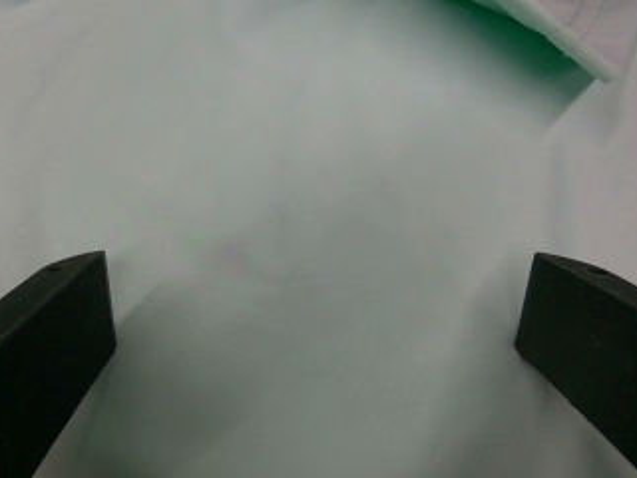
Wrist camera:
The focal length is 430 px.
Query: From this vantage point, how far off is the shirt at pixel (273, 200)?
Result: 0.11 metres.
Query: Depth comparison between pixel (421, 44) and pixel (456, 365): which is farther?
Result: Pixel (421, 44).
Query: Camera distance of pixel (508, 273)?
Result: 0.11 metres.
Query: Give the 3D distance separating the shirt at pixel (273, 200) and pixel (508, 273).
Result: 0.06 metres.
